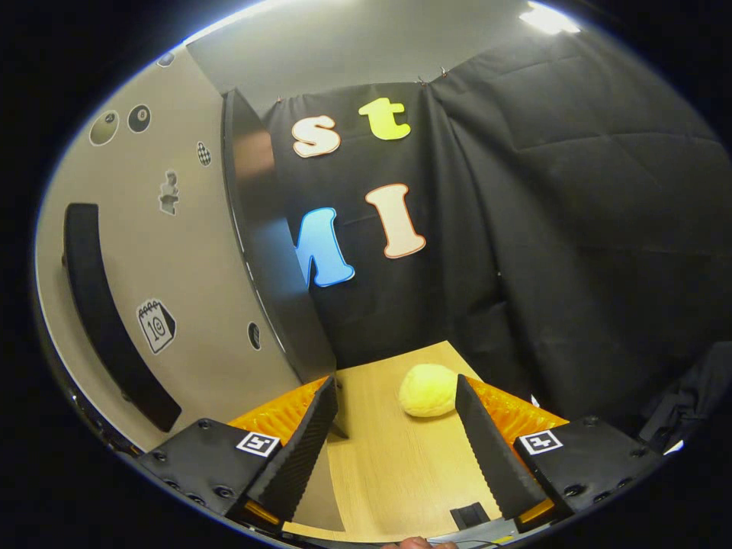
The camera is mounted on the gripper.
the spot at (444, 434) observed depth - 433 millimeters
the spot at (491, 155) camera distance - 669 millimeters
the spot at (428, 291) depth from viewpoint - 873 millimeters
